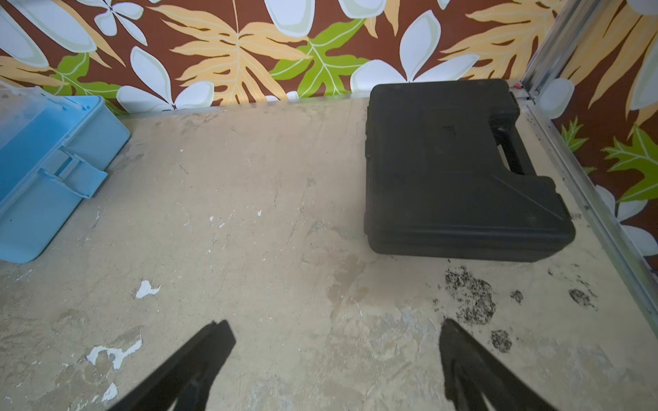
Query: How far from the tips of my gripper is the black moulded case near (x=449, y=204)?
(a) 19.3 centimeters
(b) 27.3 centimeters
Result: a
